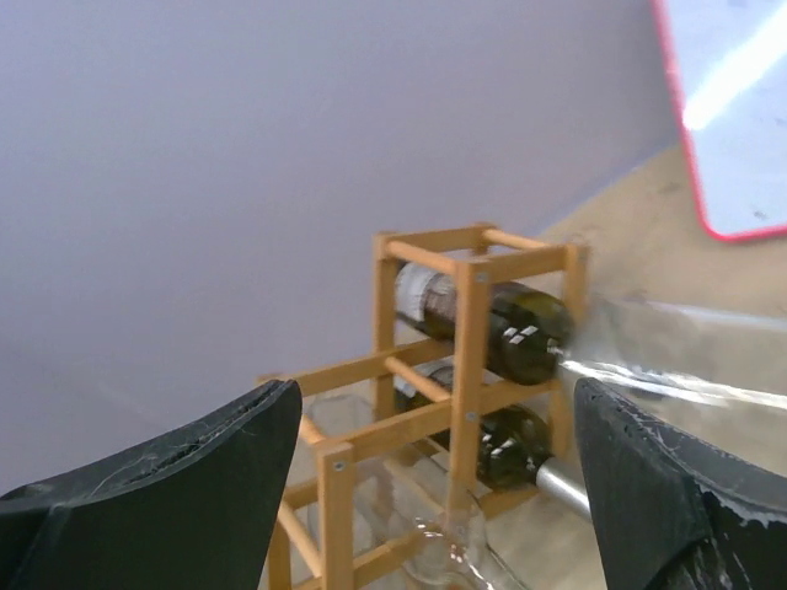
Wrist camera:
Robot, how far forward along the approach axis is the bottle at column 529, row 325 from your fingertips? 165 mm or so.
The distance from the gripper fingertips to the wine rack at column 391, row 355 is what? The wine rack is 323 mm away.
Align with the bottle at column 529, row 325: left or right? Right, I think.
